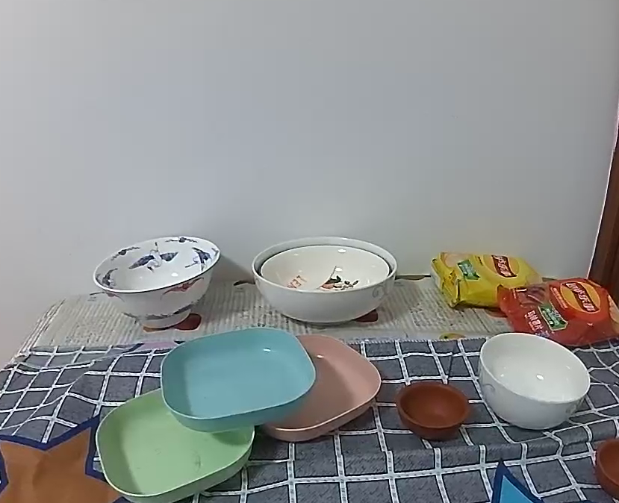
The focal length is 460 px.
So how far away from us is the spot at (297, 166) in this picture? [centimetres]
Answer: It's 69.5 centimetres away.
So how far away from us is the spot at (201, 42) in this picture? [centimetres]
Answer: It's 62.2 centimetres away.
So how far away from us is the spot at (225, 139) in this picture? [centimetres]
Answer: It's 67.4 centimetres away.
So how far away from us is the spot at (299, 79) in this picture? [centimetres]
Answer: It's 65.3 centimetres away.
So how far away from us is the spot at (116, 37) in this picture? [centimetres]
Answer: It's 60.4 centimetres away.
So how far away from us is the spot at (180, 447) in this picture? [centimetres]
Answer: It's 39.2 centimetres away.
